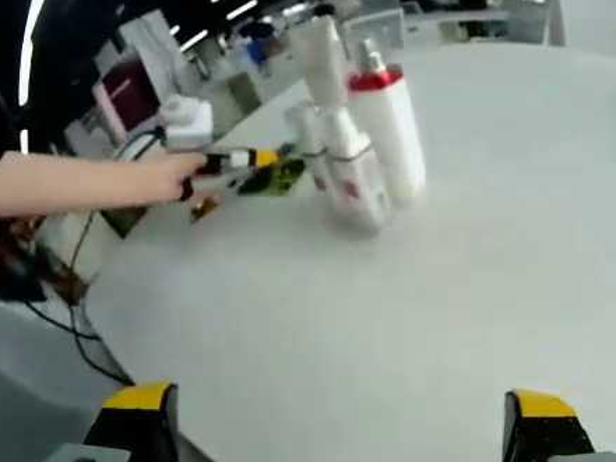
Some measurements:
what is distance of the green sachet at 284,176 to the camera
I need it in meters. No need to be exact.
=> 0.42 m
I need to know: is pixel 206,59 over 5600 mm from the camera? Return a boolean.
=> False
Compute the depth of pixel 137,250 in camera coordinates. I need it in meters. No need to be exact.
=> 0.48 m
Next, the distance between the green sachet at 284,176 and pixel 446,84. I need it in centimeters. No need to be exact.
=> 37 cm
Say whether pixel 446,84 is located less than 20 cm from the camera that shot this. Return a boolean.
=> False
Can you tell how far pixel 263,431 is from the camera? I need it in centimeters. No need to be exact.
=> 17 cm
